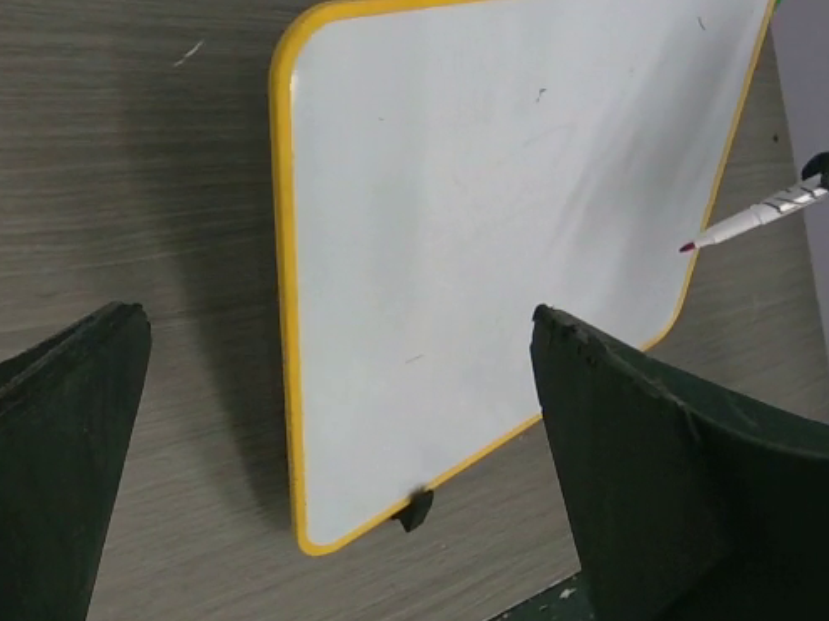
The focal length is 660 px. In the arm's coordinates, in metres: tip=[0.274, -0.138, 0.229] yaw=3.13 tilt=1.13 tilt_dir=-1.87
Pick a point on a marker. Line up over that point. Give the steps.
Marker: pixel (808, 193)
Where the gripper would land: (125, 333)
Offset right in the picture ≈ 0.245 m
Offset up in the picture ≈ 0.060 m
Picture right, in the arm's axes = (cos(yaw), sin(yaw)) = (cos(3.13), sin(3.13)) = (-1.000, 0.012)
Picture up, in the arm's axes = (-sin(yaw), cos(yaw)) = (-0.012, -1.000)
Move = offset right × picture right + offset up × picture up = 0.245 × (-1.000, 0.012) + 0.060 × (-0.012, -1.000) = (-0.246, -0.057) m
New position = tip + move = (0.274, -0.138) + (-0.246, -0.057) = (0.028, -0.195) m
Distance to move = √((-0.246)² + (-0.057)²) = 0.253 m
Already lined up (within 0.02 m)? 0.253 ≥ 0.02, so no
